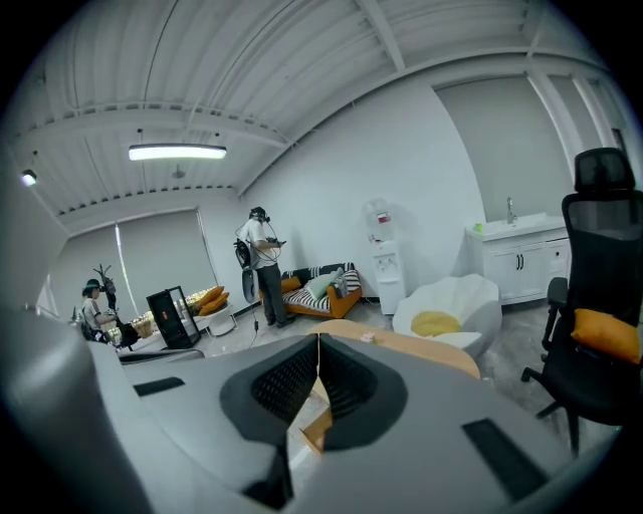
(1) If I drew a straight line from the spot at (202, 312) to the table located at (411, 348), how long would it be?
Solution: Around 2.63 m
(2) Depth estimate for the table located at (411, 348), please.
Solution: Around 0.59 m
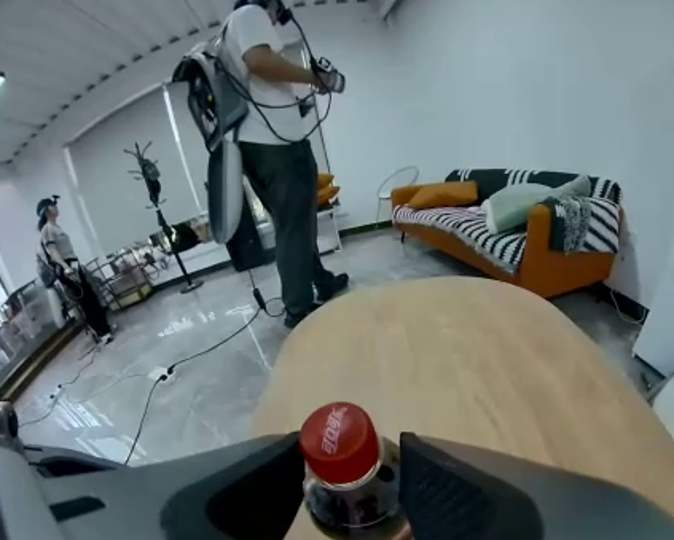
(3) If I drew a straight line from the spot at (220, 440) to the wooden table located at (481, 365), how long would it be?
Solution: Around 0.88 m
(4) Depth estimate for the spot at (182, 303), please.
Solution: Around 2.19 m
